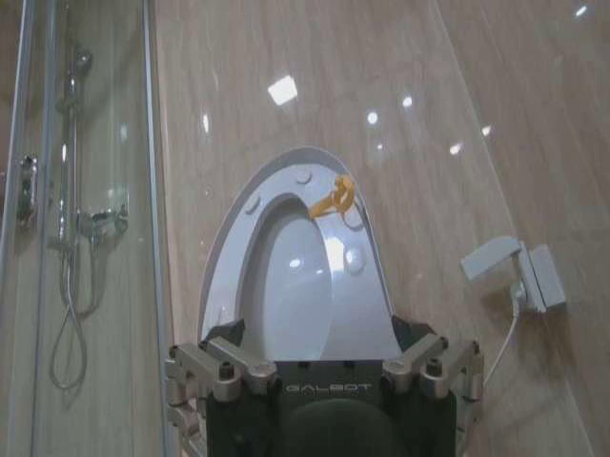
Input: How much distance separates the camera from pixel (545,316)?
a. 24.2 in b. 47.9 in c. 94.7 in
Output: a. 24.2 in
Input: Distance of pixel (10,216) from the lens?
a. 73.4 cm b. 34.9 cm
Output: a. 73.4 cm
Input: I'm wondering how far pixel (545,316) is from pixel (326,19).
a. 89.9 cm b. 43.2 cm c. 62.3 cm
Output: a. 89.9 cm
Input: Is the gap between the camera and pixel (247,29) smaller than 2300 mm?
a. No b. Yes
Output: b. Yes
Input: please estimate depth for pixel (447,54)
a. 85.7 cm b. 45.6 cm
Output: a. 85.7 cm
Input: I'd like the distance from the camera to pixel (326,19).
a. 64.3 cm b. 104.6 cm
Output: b. 104.6 cm
